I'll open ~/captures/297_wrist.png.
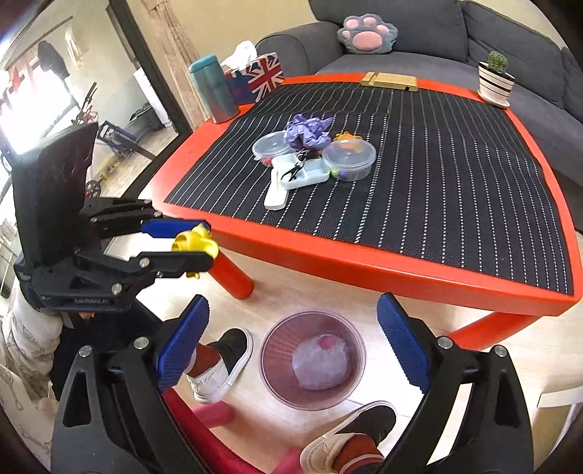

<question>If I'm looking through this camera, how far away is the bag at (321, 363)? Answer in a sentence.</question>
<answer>Along the camera's viewing axis, the bag at (321, 363) is 51.6 centimetres out.</answer>
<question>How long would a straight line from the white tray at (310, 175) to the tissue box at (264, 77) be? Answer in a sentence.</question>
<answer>The tissue box at (264, 77) lies at a distance from the white tray at (310, 175) of about 40.5 centimetres.</answer>
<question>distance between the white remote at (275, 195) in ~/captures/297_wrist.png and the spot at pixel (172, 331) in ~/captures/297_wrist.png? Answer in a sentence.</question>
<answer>A straight line from the white remote at (275, 195) in ~/captures/297_wrist.png to the spot at pixel (172, 331) in ~/captures/297_wrist.png would be 18.7 centimetres long.</answer>
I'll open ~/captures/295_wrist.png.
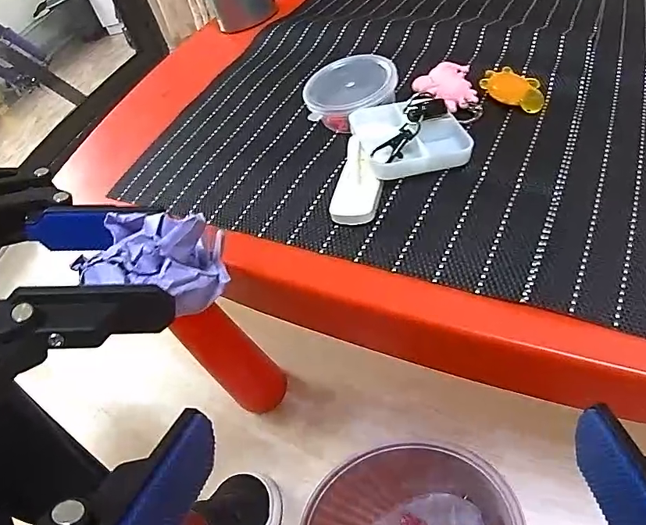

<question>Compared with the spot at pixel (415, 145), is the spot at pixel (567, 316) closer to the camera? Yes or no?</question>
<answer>Yes.</answer>
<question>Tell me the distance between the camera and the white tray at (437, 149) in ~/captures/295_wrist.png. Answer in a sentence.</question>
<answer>Along the camera's viewing axis, the white tray at (437, 149) in ~/captures/295_wrist.png is 23.9 centimetres out.</answer>
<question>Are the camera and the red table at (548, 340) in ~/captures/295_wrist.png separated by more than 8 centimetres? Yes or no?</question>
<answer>Yes.</answer>
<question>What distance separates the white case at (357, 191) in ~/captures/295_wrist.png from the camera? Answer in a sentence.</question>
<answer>From where the picture was taken, the white case at (357, 191) in ~/captures/295_wrist.png is about 24.4 centimetres away.</answer>
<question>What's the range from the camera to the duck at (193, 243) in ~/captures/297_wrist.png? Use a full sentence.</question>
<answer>The camera's distance to the duck at (193, 243) in ~/captures/297_wrist.png comes out to 15.0 centimetres.</answer>
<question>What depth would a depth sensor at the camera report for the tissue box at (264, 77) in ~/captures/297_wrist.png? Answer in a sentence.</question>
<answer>From the lens, the tissue box at (264, 77) in ~/captures/297_wrist.png is about 45.4 centimetres away.</answer>
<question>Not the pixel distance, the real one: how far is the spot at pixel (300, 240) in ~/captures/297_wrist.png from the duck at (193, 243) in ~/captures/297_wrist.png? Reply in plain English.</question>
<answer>Straight-line distance, the spot at pixel (300, 240) in ~/captures/297_wrist.png to the duck at (193, 243) in ~/captures/297_wrist.png: 9.9 centimetres.</answer>
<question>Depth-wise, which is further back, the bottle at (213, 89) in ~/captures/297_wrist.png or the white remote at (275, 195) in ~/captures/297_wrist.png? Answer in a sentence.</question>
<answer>Of the bottle at (213, 89) in ~/captures/297_wrist.png and the white remote at (275, 195) in ~/captures/297_wrist.png, the one farther from the camera is the bottle.</answer>
